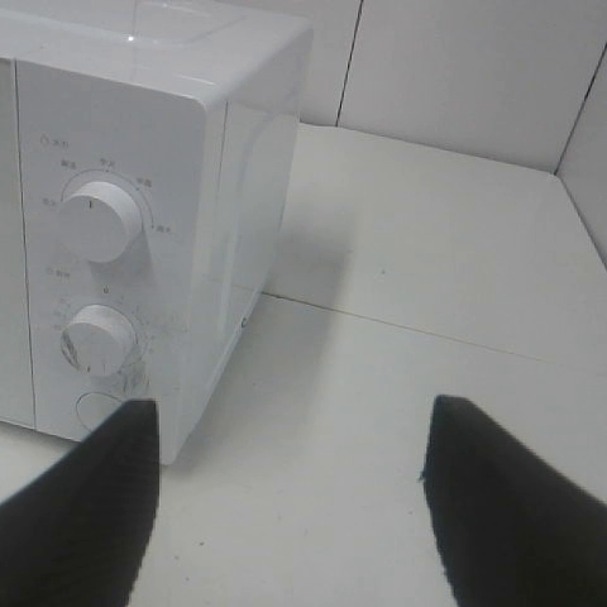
Operator: Turned upside down by a half turn, would the image show the knob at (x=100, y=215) in its left half?
Robot: no
Operator: Would nudging the knob a little to the left in the camera's view make the gap between the knob and the gripper larger or smaller?
Robot: larger
